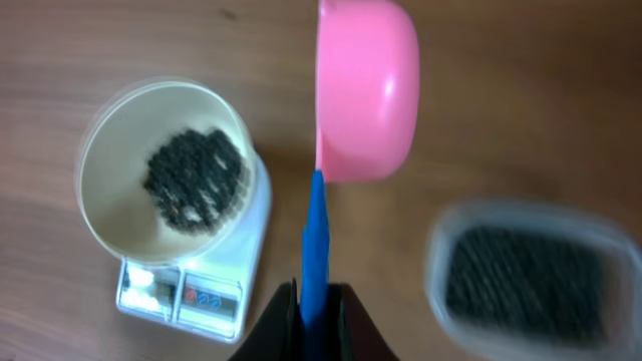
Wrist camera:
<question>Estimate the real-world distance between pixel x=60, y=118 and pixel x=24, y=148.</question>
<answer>6.3 centimetres</answer>
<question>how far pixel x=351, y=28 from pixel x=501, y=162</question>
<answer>30.7 centimetres</answer>
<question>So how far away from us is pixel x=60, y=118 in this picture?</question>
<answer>43.8 centimetres</answer>
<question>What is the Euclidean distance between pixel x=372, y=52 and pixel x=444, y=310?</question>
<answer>23.4 centimetres</answer>
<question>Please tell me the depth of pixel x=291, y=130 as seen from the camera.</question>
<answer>38.9 centimetres</answer>
